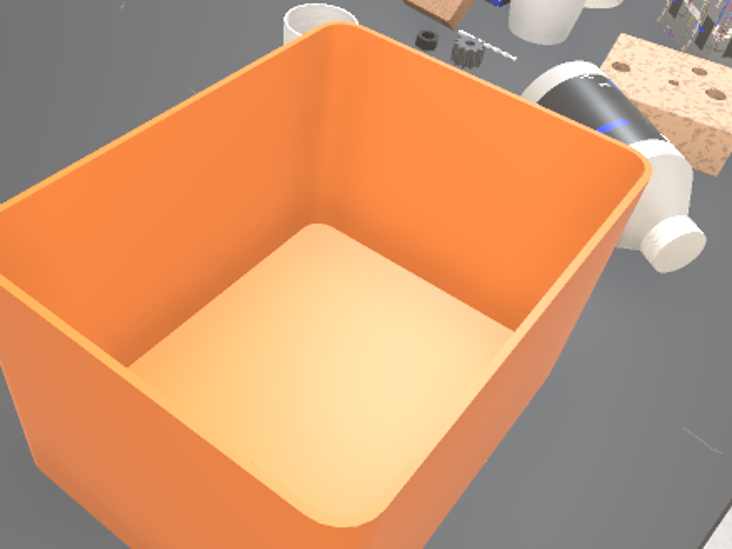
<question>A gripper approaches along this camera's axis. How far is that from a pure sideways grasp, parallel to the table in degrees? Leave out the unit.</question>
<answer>44</answer>
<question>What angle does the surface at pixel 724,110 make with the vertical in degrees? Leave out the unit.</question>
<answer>90</answer>
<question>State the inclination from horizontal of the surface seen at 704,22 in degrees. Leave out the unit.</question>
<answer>90</answer>
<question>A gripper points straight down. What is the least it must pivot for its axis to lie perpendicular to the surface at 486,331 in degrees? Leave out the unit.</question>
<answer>0</answer>
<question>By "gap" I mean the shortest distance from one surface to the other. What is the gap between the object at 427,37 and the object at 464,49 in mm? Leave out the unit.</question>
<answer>14</answer>
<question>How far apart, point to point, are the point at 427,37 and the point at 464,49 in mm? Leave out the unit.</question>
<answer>40</answer>
